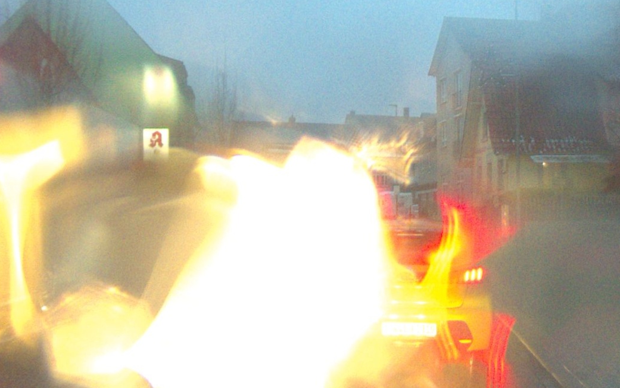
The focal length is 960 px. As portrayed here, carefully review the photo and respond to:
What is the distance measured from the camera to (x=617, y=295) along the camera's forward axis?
16.1 meters

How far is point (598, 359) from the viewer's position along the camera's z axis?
942 cm

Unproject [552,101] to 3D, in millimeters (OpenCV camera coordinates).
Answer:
(11130, -4091, 43369)

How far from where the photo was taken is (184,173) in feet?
173

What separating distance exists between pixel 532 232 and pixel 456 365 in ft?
72.7

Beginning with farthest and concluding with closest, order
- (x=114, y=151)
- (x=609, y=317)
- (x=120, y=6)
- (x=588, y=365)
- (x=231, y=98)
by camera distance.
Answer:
(x=120, y=6), (x=231, y=98), (x=114, y=151), (x=609, y=317), (x=588, y=365)

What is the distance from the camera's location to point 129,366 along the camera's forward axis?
976cm

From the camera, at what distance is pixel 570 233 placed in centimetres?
3008

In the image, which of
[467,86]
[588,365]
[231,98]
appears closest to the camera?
[588,365]

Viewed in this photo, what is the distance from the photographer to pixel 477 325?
341 inches

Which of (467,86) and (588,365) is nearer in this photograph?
(588,365)

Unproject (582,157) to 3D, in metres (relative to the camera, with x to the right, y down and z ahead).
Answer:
(11.79, -1.51, 40.83)

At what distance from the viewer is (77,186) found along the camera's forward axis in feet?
105

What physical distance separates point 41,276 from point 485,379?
8.78 metres

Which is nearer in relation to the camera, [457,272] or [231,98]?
[457,272]

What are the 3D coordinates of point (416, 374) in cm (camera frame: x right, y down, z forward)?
(96, 155, 862)

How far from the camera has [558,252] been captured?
29999mm

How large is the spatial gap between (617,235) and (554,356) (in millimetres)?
17072

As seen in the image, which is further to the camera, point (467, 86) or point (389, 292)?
point (467, 86)

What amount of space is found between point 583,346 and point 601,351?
354 mm

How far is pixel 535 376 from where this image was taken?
28.7 feet

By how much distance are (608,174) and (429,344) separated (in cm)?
3519

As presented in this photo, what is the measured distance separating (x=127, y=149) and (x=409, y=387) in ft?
97.9
